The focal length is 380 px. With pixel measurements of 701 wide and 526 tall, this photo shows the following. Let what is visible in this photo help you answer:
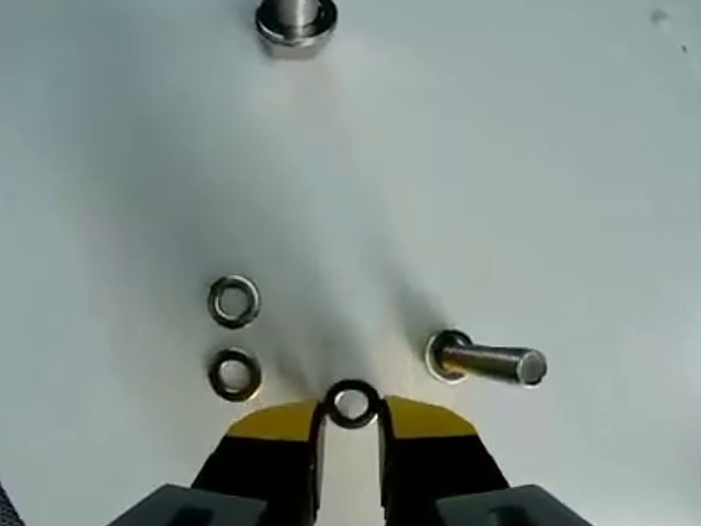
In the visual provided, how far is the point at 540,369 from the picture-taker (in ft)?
0.253

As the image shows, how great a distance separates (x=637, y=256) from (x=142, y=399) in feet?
0.779

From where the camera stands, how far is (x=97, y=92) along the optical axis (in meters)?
0.136

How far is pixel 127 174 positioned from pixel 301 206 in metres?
0.074

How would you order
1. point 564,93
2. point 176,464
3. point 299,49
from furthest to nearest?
point 564,93, point 299,49, point 176,464

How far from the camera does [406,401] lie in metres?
0.102

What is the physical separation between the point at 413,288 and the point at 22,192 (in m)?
0.181

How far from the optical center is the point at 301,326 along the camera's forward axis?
0.132 meters

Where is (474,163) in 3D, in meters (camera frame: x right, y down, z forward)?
(0.053, -0.042, 0.152)

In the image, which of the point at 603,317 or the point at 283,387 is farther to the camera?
the point at 603,317

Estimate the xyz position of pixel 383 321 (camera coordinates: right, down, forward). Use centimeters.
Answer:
(1.2, 2.1, 13.7)

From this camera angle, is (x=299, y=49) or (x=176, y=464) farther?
(x=299, y=49)

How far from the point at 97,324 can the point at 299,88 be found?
0.420ft

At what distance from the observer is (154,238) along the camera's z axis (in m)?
0.130

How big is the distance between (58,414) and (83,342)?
0.036 metres

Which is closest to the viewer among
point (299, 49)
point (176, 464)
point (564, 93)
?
point (176, 464)

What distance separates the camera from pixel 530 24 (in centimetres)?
17.5

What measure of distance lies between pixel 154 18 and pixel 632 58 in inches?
12.33

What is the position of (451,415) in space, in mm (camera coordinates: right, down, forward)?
(27, 41, 92)

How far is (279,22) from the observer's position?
13.2cm

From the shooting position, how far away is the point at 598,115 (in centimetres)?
16.9

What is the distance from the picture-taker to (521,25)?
17.3 cm

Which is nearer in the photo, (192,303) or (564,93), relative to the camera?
(192,303)
